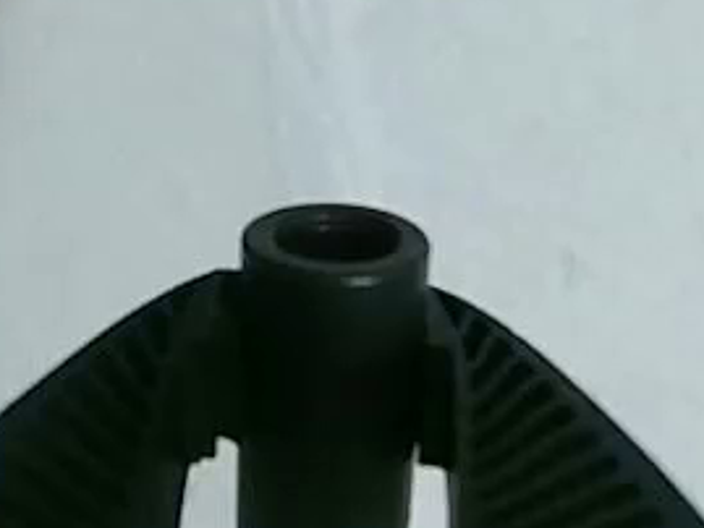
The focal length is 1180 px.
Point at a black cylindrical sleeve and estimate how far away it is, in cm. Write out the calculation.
Position in the image: (333, 304)
Opposite edges: (244, 397), (417, 397)
Apparent size = 417 - 244 = 173 px
True size ~ 1.9 cm
Depth = focal length * true size / apparent size = 1180 * 1.9 / 173 = 13.0 cm
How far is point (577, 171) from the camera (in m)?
0.260
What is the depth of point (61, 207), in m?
0.251
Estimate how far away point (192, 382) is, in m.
0.119
